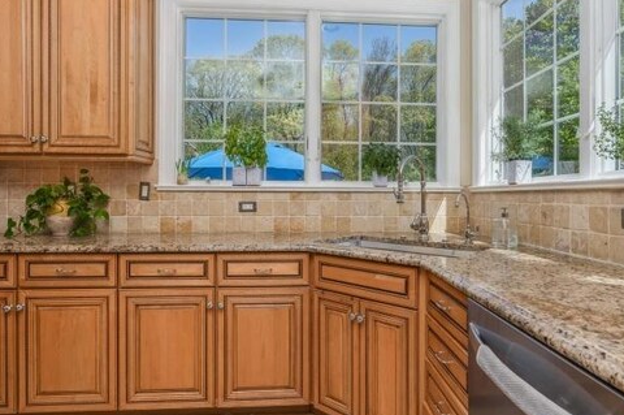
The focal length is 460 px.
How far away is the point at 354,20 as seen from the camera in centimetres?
304

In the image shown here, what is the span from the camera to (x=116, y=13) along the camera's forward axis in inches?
102

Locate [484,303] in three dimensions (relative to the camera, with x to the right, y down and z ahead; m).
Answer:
(0.47, 0.26, 1.24)

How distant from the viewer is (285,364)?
242 cm

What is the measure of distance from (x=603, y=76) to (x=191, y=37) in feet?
8.01

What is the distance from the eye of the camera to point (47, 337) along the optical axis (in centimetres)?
241

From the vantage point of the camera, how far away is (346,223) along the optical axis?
2999 millimetres

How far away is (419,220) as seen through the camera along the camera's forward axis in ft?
8.70

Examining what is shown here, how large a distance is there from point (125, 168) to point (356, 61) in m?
1.66

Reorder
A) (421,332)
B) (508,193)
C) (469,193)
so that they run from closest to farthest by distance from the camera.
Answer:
1. (421,332)
2. (508,193)
3. (469,193)

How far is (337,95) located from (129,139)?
1.32m

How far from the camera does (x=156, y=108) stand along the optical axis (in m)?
2.97

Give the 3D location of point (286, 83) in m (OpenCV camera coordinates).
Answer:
(-0.17, -0.83, 3.08)

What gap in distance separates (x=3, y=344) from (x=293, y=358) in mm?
1417

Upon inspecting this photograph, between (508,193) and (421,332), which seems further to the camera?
(508,193)

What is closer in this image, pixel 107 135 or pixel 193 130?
pixel 107 135

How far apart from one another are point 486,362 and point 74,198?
254 centimetres

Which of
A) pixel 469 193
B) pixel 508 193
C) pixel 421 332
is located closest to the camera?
pixel 421 332

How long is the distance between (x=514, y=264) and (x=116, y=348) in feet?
6.35

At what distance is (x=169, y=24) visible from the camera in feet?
9.73

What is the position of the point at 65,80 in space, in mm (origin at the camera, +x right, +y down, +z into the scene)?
(-1344, -701, 2608)

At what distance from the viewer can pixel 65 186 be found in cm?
285
